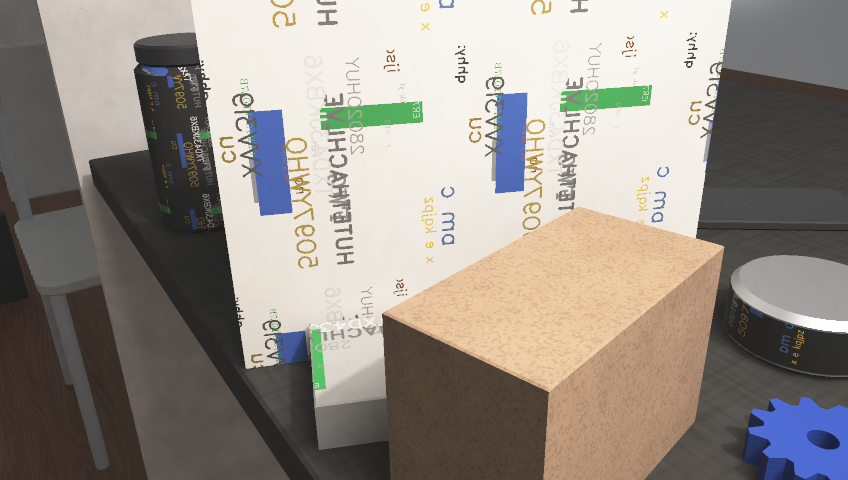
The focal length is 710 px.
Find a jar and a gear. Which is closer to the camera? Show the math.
Jar: at (178, 132), depth: about 52.6 cm
Gear: at (798, 441), depth: about 30.8 cm
Compare the depths: 30.8 < 52.6
Answer: gear
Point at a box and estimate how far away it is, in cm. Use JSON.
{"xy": [553, 356], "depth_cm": 23.2}
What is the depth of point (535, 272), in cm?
28.7
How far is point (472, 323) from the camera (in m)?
0.252
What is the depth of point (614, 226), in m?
0.327
